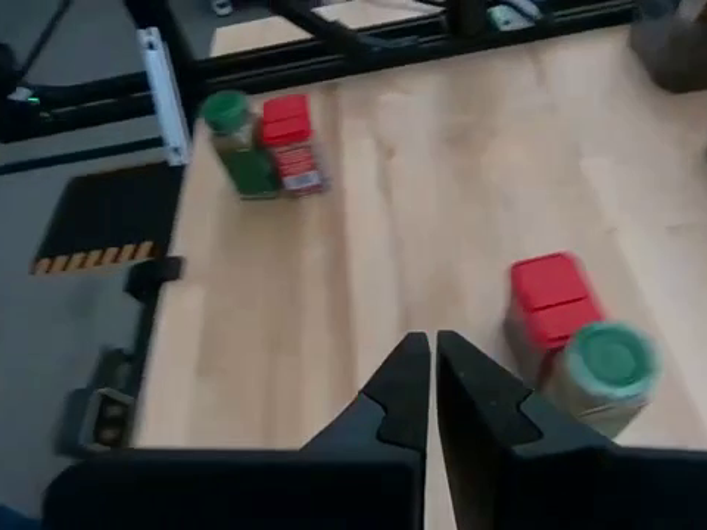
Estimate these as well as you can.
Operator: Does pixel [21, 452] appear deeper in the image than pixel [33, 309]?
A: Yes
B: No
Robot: B: No
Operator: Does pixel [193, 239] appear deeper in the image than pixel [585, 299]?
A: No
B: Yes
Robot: B: Yes
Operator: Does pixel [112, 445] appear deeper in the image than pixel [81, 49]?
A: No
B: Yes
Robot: A: No
